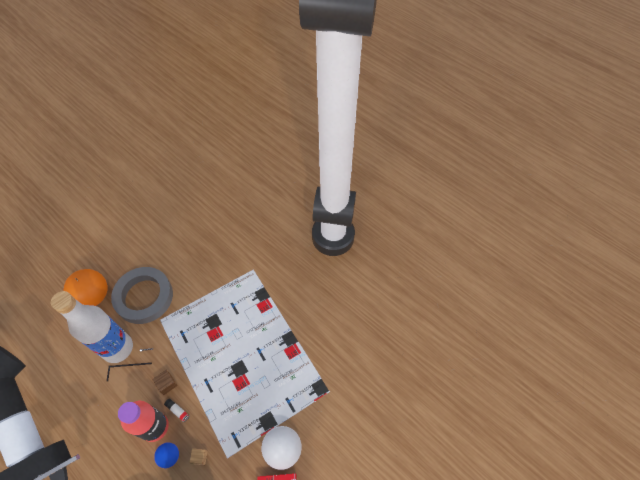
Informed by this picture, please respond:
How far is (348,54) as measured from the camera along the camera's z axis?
0.55m

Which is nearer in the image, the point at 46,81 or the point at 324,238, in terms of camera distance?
the point at 324,238

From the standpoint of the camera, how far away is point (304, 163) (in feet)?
3.76

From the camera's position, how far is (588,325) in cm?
94.1

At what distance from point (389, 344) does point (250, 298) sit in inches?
11.51

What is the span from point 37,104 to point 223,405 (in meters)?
0.95

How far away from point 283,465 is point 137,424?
0.24m

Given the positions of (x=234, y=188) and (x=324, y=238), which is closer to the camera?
(x=324, y=238)

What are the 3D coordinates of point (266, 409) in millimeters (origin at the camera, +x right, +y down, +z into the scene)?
(-97, 306, 859)

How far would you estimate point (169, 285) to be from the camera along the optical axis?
95.6 cm

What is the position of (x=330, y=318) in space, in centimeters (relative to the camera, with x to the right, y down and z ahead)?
(2.1, 15.6, 94.7)

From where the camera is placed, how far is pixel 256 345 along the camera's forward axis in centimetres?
91.8

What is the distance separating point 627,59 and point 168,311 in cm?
139.4

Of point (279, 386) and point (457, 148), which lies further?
point (457, 148)

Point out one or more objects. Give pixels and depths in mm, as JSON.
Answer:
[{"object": "block", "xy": [164, 382], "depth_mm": 854}]

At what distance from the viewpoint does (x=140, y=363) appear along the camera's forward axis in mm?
897

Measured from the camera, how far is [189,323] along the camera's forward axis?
941mm

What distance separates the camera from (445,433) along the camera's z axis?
33.03 inches
